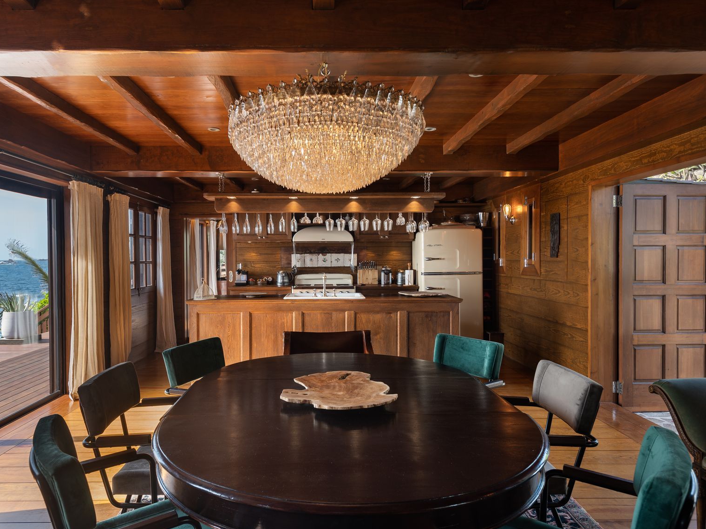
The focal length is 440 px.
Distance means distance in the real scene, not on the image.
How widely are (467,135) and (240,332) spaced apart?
10.0 ft

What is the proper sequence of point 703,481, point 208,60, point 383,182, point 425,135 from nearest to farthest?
point 208,60
point 703,481
point 425,135
point 383,182

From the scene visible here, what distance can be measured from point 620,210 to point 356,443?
12.9 ft

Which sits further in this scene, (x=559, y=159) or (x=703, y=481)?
(x=559, y=159)

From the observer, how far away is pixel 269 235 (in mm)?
6984

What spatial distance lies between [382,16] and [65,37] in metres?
1.32

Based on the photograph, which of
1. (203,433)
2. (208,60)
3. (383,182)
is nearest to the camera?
(203,433)

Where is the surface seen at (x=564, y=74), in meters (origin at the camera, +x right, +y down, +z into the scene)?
(1.14, -1.03, 2.46)

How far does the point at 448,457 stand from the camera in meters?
1.39

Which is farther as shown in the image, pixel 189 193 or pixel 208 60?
pixel 189 193

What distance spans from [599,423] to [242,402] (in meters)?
3.27

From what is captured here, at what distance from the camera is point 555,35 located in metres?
1.90

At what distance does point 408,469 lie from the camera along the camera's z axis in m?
1.29

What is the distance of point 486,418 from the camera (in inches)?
68.5

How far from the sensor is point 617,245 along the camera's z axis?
14.2ft

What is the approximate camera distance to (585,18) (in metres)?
1.91

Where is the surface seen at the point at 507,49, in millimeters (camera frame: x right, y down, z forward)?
(640, -897, 1875)

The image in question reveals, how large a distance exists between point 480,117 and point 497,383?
2.03m

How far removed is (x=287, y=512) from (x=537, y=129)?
3.71 meters

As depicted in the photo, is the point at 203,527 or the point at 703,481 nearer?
the point at 203,527

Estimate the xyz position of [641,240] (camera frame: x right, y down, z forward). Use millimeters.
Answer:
(2700, -227, 4285)

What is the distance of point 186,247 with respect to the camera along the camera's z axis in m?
7.17

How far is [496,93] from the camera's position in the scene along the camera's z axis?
122 inches
